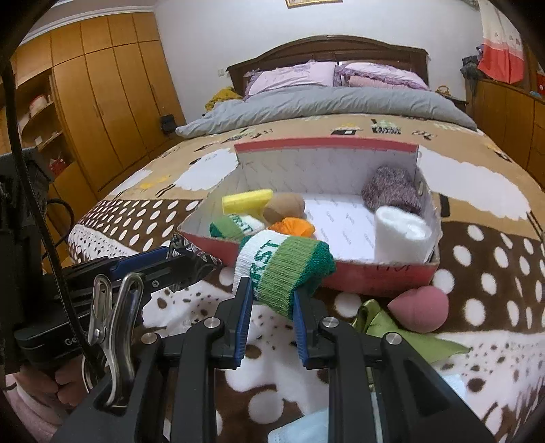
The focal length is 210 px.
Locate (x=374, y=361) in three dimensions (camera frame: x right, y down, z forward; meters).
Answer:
(0.039, 0.051, 0.062)

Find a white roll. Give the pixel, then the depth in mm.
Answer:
(400, 235), 126 mm

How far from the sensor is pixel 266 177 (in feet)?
1.115

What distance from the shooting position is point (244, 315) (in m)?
0.087

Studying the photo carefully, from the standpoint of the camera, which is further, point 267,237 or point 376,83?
point 376,83

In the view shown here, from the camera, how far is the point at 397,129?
0.552 m

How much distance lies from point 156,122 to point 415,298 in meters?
2.786

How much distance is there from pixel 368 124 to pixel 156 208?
708 mm

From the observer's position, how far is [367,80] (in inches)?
42.37

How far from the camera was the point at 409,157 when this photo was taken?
21.2 centimetres

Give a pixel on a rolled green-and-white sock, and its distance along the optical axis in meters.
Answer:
(284, 266), 0.115 meters

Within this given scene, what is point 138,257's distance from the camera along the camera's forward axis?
15.0 centimetres

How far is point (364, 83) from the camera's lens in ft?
3.568

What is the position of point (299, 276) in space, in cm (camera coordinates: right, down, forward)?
(1.4, 2.6, 11.0)

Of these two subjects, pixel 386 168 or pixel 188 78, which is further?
pixel 188 78

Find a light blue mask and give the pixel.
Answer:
(303, 428)

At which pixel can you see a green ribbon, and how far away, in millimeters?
(427, 347), 103 millimeters

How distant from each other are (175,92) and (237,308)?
3117 millimetres

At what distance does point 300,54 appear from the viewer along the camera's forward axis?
1.541 metres

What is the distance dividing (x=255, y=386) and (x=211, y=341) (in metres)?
0.098

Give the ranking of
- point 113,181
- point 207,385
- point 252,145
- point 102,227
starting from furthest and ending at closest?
1. point 113,181
2. point 102,227
3. point 252,145
4. point 207,385

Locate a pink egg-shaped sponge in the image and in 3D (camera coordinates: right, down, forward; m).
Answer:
[421,308], at (0.111, 0.060, 0.120)
